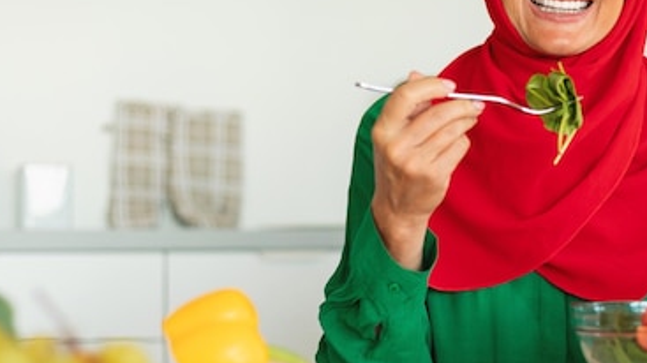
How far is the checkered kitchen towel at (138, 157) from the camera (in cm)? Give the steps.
Opposite edges: (141, 101), (136, 229)
Physical size ≈ 32.3 cm
Size in the image = sqrt((141 - 136)^2 + (229 - 101)^2) = 128 px
Focal length ≈ 1510 px
Distance = focal length * physical size / size in the image = 1510 * 32.3 / 128 = 381.0 cm
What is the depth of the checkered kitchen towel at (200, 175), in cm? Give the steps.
Opposite edges: (207, 109), (204, 228)
Physical size ≈ 30.1 cm
Size in the image = sqrt((207 - 204)^2 + (228 - 109)^2) = 119 px
Distance = focal length * physical size / size in the image = 1510 * 30.1 / 119 = 381.9 cm
